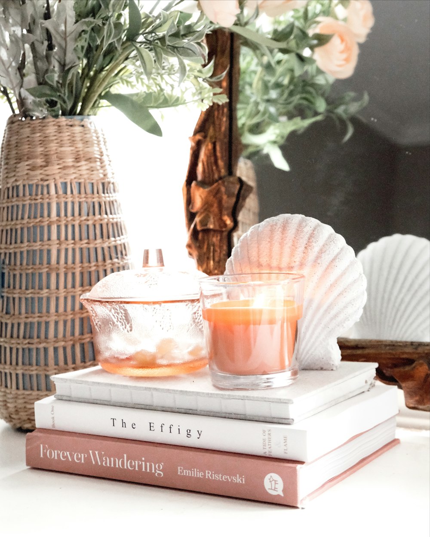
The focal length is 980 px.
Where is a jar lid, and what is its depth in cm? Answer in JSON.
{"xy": [148, 283], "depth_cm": 82.7}
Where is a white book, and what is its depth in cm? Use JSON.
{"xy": [225, 428], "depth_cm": 73.9}
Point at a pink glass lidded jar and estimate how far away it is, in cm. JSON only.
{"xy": [147, 320], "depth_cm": 80.7}
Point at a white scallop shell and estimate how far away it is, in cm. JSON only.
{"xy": [320, 276], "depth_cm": 81.1}
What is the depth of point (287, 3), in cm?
98.1
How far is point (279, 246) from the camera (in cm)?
82.2
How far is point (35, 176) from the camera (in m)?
0.896
